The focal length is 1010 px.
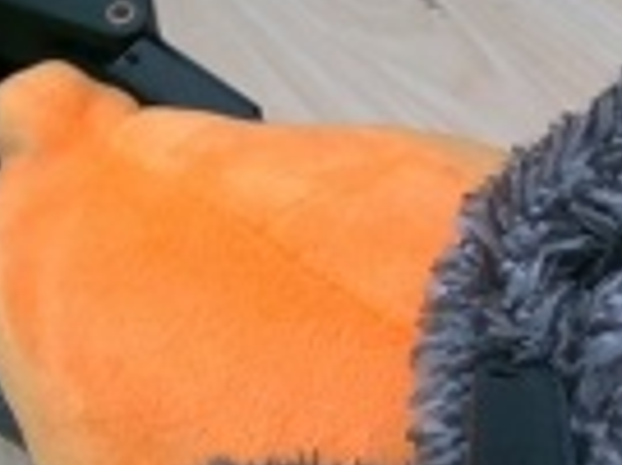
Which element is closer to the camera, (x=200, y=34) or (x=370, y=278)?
(x=370, y=278)

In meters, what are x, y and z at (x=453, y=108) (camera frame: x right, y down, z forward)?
(0.053, -0.045, 0.368)

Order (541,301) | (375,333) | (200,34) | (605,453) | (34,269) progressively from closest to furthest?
(605,453) < (541,301) < (375,333) < (34,269) < (200,34)

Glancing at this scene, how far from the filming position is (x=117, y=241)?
0.489ft

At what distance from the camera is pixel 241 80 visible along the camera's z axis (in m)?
0.42

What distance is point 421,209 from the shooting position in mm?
146

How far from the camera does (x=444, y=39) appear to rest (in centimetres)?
40.8

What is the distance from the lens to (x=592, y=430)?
0.09 metres

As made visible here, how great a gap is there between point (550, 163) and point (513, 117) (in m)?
0.24

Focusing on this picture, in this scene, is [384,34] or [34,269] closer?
[34,269]

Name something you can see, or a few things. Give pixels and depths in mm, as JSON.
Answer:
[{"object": "plush", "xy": [200, 306], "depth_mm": 141}]

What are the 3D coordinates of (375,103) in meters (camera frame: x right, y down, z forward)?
(0.025, -0.047, 0.382)

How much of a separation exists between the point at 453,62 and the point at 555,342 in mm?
304

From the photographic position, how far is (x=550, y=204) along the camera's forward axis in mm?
116

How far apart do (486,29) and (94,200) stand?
0.924 feet

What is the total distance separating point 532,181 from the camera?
0.12m

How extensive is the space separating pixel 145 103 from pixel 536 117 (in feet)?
0.65

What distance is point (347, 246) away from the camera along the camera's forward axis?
0.467ft
